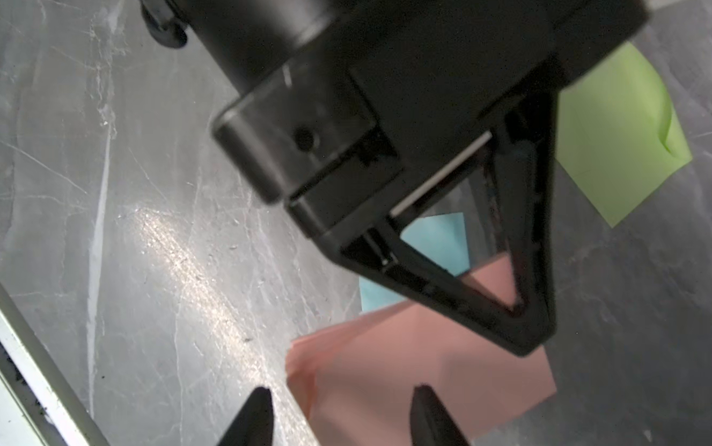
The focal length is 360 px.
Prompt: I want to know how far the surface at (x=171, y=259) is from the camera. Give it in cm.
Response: 19.8cm

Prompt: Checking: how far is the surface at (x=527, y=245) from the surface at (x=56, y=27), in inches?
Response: 10.5in

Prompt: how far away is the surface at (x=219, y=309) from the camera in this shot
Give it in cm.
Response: 19.9cm

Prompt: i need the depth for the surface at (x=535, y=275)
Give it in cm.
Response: 11.0cm

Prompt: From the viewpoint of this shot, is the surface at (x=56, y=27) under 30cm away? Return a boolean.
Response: True

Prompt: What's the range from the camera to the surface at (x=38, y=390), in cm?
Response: 19.0cm

